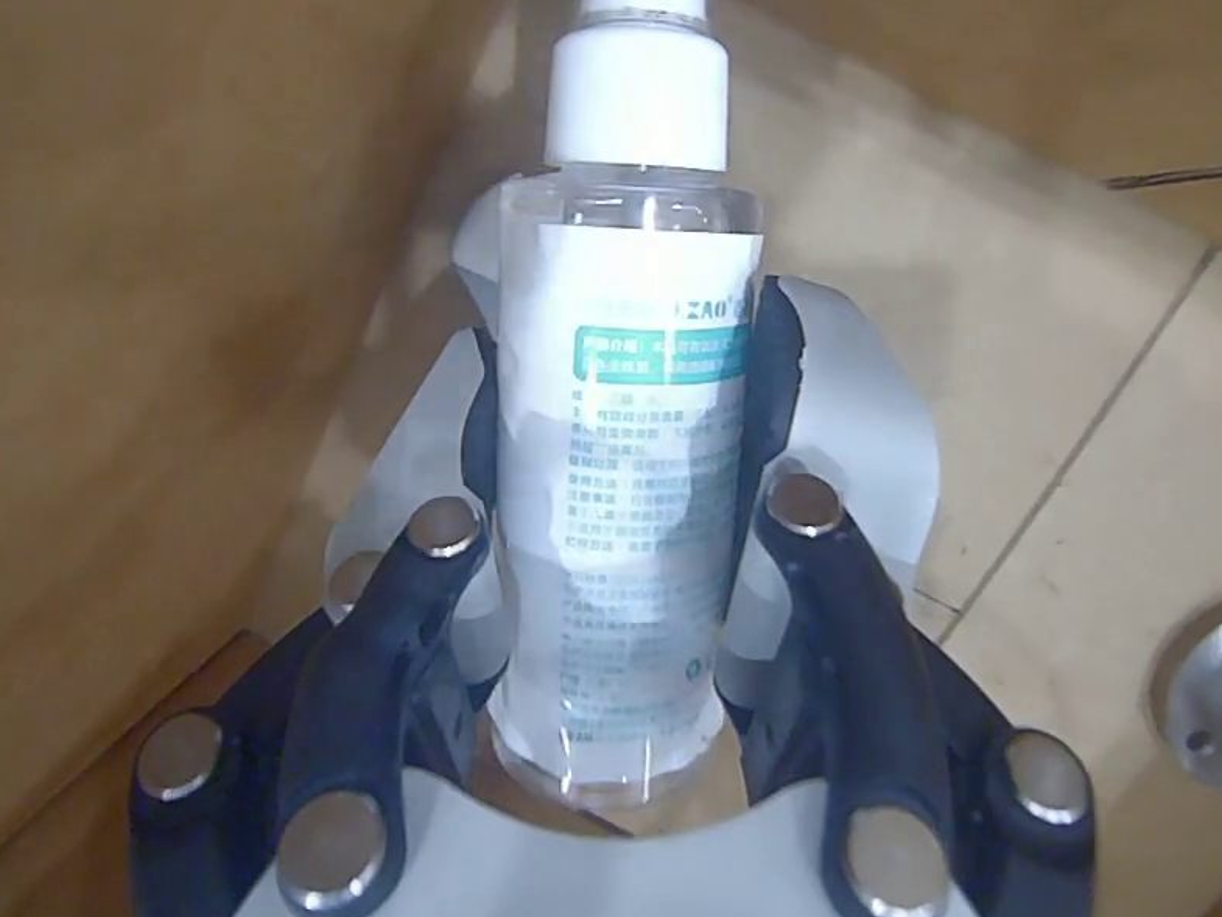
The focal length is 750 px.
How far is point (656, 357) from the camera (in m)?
0.106
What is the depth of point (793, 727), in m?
0.076
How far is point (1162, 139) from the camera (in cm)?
13.1
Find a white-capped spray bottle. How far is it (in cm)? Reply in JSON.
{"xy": [628, 251], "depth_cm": 10.3}
